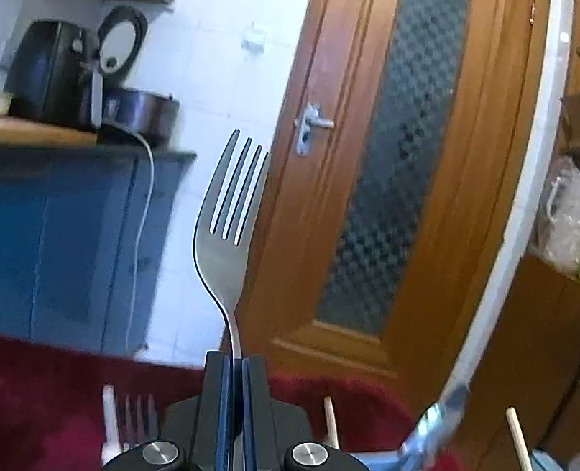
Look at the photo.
### Tell me the distance between the camera and the metal fork at 231,218. Use a full sentence.
The scene depth at the metal fork at 231,218 is 14.6cm.

### Straight-line distance, the spot at pixel 358,272 to the metal fork at 231,218? Use a full sentence.
Going straight from the spot at pixel 358,272 to the metal fork at 231,218 covers 141.3cm.

### The spot at pixel 37,469 or the spot at pixel 37,47, which one's closer? Use a full sentence.
When the spot at pixel 37,47 and the spot at pixel 37,469 are compared by distance to the camera, the closer is the spot at pixel 37,469.

### How much farther from the viewer is the spot at pixel 358,272 than the spot at pixel 72,391? Use a full sentence.
The depth of the spot at pixel 358,272 exceeds that of the spot at pixel 72,391 by 114.9cm.

### Estimate the camera's range to the spot at pixel 548,273. Use a full sentence.
The spot at pixel 548,273 sits 112.4cm from the camera.

### Depth ordering question: the spot at pixel 259,467 in front of the spot at pixel 364,234 relative to the camera? (yes/no)
yes

